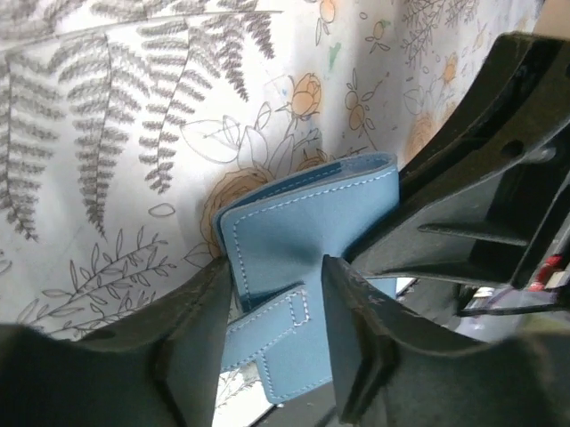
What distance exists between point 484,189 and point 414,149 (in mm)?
90

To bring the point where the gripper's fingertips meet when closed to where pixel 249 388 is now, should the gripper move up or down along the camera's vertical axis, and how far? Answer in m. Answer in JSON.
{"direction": "down", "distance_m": 0.065}

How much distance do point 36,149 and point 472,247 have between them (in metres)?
0.172

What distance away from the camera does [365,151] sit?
203 millimetres

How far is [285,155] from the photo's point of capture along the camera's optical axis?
6.32 inches

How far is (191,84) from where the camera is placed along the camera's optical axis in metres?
0.122

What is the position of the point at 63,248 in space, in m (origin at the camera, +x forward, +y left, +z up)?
(0.107, 0.062, -0.010)

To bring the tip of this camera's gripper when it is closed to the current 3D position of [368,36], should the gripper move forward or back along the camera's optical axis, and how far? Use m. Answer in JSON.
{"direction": "forward", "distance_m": 0.030}

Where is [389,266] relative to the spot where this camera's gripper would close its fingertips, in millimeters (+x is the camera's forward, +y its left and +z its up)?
(17, -48, -3)

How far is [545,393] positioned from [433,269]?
14.8 cm

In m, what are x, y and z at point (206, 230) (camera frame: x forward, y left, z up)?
(0.142, 0.029, -0.006)

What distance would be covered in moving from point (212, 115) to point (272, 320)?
0.269ft

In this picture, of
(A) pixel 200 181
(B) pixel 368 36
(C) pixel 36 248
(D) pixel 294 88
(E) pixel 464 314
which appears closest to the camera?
(C) pixel 36 248

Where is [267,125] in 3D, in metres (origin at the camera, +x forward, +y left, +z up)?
(0.149, 0.007, 0.034)

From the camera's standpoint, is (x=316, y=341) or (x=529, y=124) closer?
(x=529, y=124)

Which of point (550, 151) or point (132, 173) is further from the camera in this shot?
point (550, 151)

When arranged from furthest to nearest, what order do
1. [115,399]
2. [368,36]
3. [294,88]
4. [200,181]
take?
1. [368,36]
2. [294,88]
3. [200,181]
4. [115,399]

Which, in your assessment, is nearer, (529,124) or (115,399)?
(115,399)

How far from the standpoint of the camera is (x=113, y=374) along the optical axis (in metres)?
0.047

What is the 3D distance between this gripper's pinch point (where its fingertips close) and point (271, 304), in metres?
0.016

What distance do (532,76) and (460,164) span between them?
48 mm

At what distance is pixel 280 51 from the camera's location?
14.4 cm

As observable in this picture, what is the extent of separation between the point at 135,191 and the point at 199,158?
0.080 ft

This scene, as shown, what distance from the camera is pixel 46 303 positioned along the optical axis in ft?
0.352

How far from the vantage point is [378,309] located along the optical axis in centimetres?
9.1

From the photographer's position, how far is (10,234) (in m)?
0.097

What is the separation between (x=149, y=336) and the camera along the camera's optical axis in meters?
0.071
